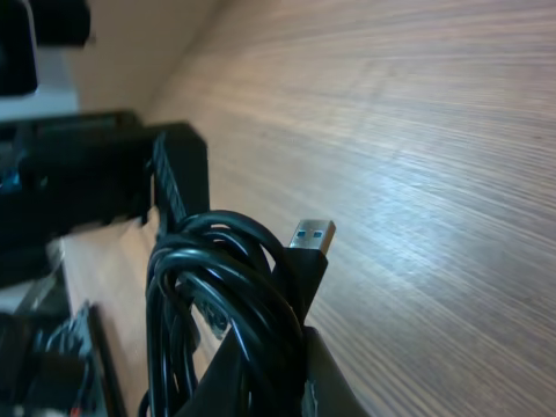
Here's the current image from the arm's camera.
Is pixel <444, 176> farther from the camera than pixel <99, 400>?
=> No.
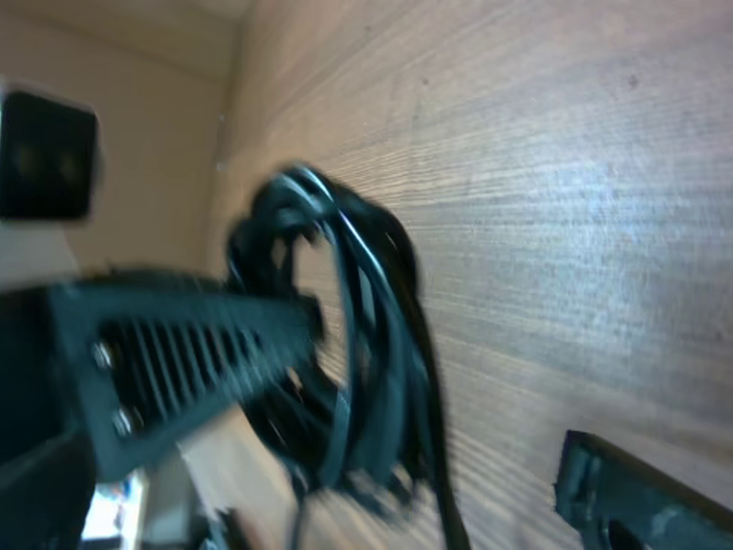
Is pixel <460, 437> farther from the camera than pixel <661, 526>?
=> Yes.
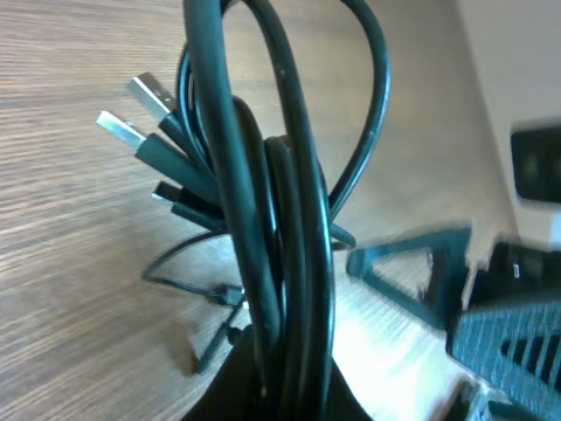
Is pixel <376, 323> farther from the camera than pixel <33, 339>?
=> Yes.
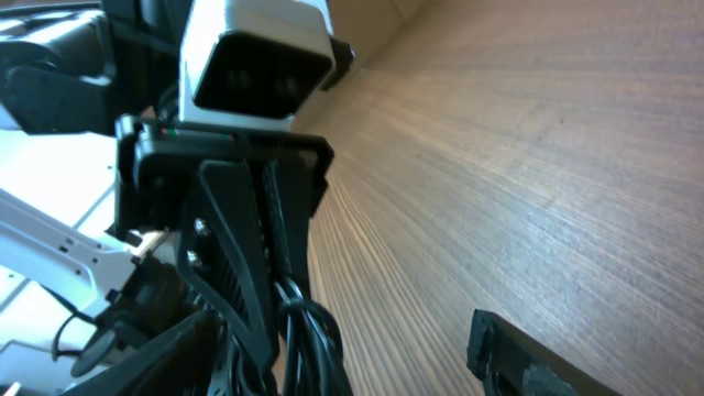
Is pixel <266, 250> farther from the camera than pixel <546, 70>?
=> No.
